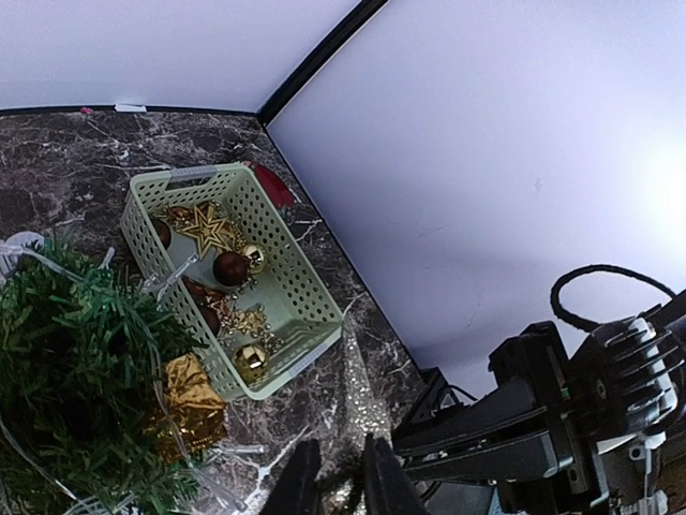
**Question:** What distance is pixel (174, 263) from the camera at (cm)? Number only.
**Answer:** 46.1

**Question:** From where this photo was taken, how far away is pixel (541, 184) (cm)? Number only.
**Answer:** 58.7

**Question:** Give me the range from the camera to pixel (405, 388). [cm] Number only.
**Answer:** 66.9

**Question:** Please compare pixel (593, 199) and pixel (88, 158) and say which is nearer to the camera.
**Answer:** pixel (88, 158)

